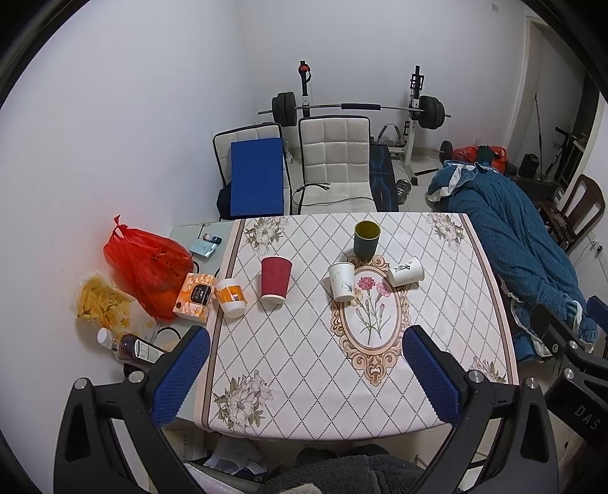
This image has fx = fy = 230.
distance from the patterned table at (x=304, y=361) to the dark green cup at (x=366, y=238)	0.39 metres
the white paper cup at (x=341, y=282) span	0.11 metres
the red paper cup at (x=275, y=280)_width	0.07 metres
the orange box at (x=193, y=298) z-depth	0.62 metres
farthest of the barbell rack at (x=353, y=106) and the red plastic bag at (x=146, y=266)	the barbell rack
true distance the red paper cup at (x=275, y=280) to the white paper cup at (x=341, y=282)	0.18 metres
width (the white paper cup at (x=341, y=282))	0.07 metres
